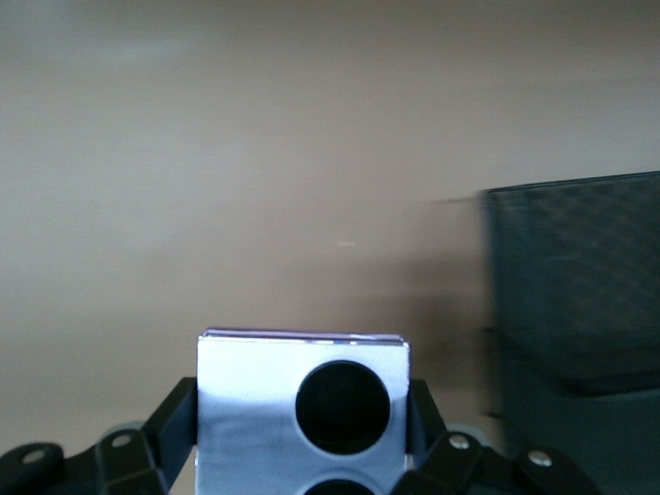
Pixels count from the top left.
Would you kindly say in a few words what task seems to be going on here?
Picking up or moving a phone
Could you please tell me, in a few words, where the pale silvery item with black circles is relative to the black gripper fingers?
Between the gripper fingers
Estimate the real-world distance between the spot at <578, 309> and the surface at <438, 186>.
It's about 18.8 centimetres.
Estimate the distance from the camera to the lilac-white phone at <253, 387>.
It's roughly 13.8 centimetres from the lens.
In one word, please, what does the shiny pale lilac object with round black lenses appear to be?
Phone
